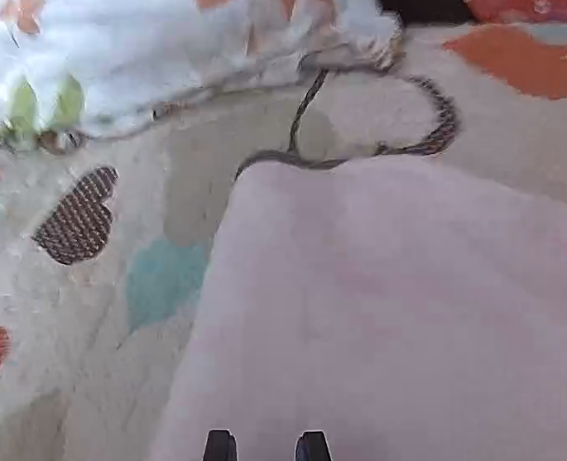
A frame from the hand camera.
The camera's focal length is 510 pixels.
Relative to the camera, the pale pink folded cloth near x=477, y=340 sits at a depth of 5.6 inches.
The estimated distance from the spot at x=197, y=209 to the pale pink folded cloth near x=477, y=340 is 7.3 inches.
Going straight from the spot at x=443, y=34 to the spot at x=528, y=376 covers 11.4 inches.
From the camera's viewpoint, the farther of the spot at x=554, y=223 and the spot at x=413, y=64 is the spot at x=413, y=64.
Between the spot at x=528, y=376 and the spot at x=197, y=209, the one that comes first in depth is the spot at x=528, y=376.
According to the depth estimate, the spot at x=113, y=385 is 8.9 inches from the camera.
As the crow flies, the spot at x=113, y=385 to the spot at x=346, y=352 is 5.2 inches.
